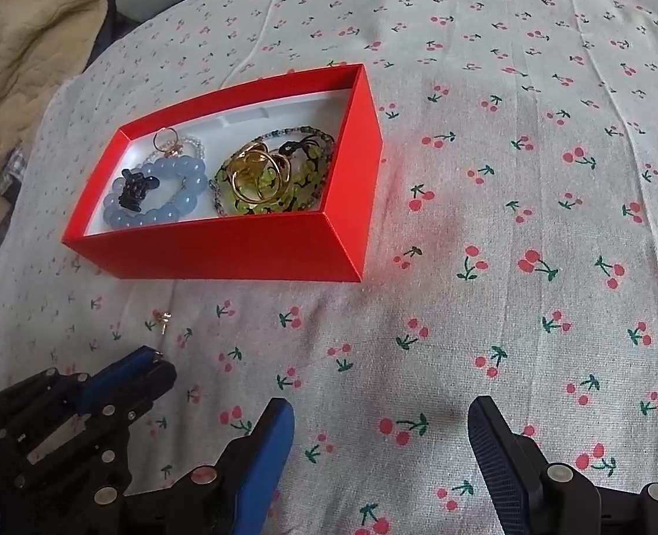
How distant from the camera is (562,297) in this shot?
125mm

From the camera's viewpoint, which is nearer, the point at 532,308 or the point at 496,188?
the point at 532,308

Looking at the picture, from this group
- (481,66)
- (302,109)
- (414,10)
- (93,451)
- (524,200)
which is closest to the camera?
(93,451)

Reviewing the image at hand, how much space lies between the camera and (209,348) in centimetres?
17.4

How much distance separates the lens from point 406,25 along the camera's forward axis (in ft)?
0.798

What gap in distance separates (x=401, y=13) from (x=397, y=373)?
11.29 inches

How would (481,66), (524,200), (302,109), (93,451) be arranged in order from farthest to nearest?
(481,66), (302,109), (524,200), (93,451)

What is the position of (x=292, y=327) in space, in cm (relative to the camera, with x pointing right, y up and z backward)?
(-1.7, -2.7, -16.4)

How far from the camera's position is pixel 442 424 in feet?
0.393

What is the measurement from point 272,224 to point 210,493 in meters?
0.091

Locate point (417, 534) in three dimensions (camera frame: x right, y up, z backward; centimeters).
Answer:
(2.9, -9.7, -10.2)

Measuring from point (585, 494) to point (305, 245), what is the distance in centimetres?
12.3

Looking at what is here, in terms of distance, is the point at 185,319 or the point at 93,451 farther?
the point at 185,319

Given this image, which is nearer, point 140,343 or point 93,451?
point 93,451

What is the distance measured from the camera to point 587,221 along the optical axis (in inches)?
5.37

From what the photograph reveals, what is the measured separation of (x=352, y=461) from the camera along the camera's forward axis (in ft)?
0.414

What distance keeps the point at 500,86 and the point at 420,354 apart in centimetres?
16.9

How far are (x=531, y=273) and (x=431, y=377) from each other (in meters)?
0.062

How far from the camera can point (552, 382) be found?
0.113m

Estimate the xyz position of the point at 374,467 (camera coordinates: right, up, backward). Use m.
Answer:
(0.016, -0.076, -0.122)

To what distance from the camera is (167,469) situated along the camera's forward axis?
15.0 centimetres

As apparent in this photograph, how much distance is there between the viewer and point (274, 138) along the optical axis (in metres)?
0.178

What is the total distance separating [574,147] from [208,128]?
8.22 inches
